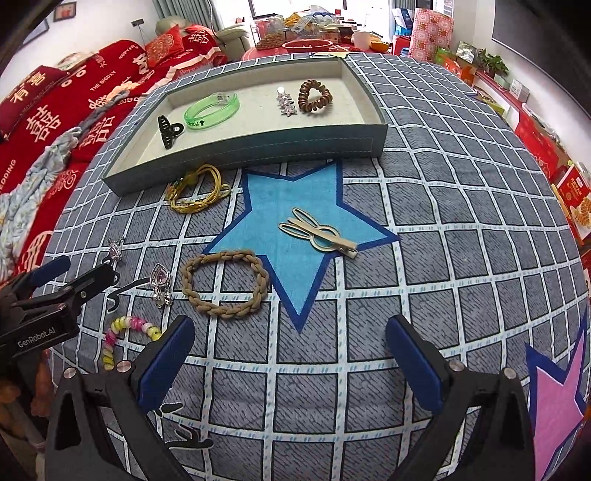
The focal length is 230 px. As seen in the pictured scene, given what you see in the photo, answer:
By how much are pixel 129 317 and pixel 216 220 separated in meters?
0.10

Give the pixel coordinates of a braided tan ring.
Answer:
(225,283)

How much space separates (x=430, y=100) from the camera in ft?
0.73

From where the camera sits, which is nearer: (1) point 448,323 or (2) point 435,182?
(1) point 448,323

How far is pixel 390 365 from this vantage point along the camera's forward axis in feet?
0.35

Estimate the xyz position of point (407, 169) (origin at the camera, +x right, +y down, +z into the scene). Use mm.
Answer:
(100, -70, 164)

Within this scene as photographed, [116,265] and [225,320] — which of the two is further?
[116,265]

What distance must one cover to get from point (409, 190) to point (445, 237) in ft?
0.15

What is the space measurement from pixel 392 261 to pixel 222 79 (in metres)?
0.35

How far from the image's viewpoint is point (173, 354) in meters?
0.08

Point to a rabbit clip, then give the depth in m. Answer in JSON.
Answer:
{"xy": [318, 233], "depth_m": 0.148}

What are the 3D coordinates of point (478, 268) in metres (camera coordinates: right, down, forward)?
(0.135, 0.011, 0.120)

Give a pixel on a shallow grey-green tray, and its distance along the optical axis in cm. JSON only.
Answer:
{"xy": [259, 150], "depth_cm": 17.1}

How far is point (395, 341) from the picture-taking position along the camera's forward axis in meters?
0.10

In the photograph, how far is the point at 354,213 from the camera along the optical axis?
15.4cm

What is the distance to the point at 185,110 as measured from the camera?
278mm

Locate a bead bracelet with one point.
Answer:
[127,333]

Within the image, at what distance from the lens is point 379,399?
0.326ft

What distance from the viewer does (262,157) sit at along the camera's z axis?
0.587ft

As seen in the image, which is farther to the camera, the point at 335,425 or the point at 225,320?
the point at 225,320

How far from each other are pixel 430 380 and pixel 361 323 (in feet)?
0.20
